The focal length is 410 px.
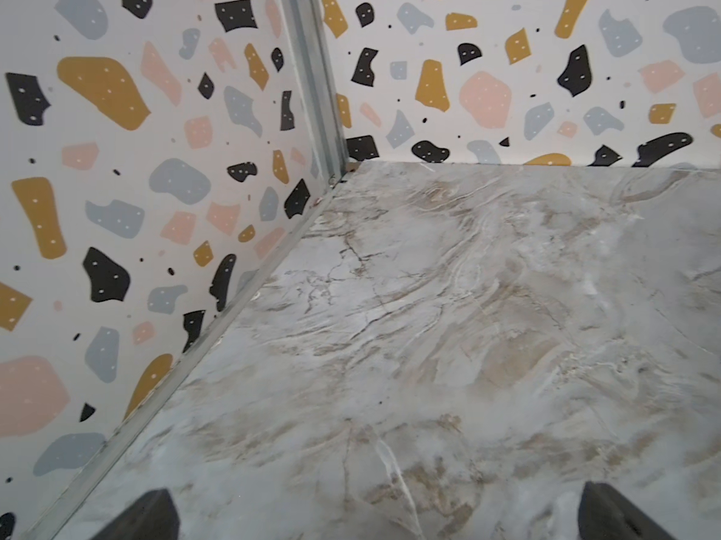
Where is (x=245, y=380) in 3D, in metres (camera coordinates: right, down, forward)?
(-0.079, 0.072, 0.283)

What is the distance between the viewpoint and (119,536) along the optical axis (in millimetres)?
81

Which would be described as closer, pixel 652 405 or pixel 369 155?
pixel 652 405

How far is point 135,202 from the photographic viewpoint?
13.22 inches

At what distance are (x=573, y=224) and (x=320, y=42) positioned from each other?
1.115 ft

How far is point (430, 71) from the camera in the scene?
469 millimetres

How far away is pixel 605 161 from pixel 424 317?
1.014 feet

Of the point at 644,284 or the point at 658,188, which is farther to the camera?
the point at 658,188

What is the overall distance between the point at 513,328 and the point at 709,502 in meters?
0.128

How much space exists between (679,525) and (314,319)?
24.0cm

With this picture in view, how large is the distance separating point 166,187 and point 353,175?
0.216m

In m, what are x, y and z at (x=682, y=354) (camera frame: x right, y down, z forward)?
(0.193, 0.047, 0.233)

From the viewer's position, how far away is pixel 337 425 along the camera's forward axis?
242mm

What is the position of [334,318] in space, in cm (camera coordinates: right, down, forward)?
(-1.9, 3.6, 31.3)

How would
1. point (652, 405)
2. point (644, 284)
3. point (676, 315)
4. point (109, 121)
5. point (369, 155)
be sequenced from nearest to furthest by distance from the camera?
point (652, 405) < point (676, 315) < point (644, 284) < point (109, 121) < point (369, 155)

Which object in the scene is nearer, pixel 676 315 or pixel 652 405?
pixel 652 405

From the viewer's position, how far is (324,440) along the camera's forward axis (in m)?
0.236

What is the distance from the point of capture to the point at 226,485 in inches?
8.94

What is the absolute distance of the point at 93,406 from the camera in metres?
0.317

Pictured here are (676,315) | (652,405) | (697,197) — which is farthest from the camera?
(697,197)

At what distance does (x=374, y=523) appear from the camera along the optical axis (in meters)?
0.196

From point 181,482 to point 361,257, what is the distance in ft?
0.688

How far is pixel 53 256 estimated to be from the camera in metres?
0.287
